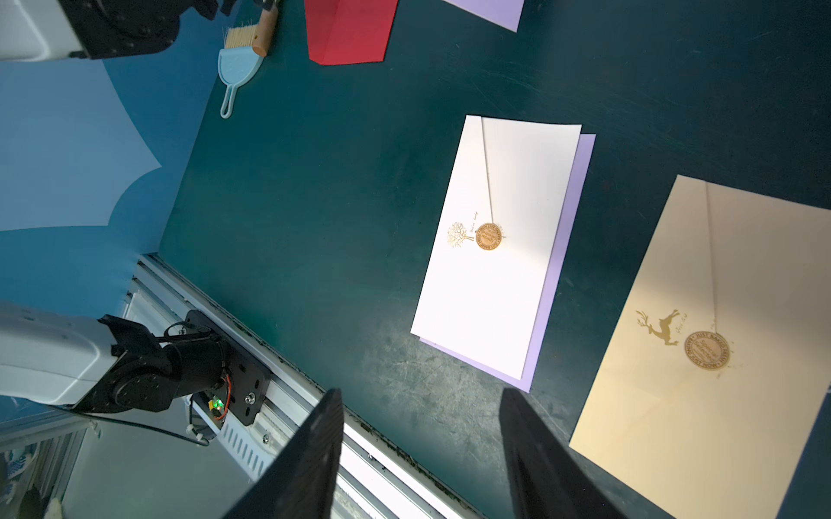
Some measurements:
Prompt: In the camera image, which way should you move to go from the white envelope near 498,278 toward the tan envelope near 700,404, left or right?
Response: right

Prompt: If the photo were cut vertically halfway between the white envelope near 498,278 and the tan envelope near 700,404, would the white envelope near 498,278 be on the left or right piece?
Response: left

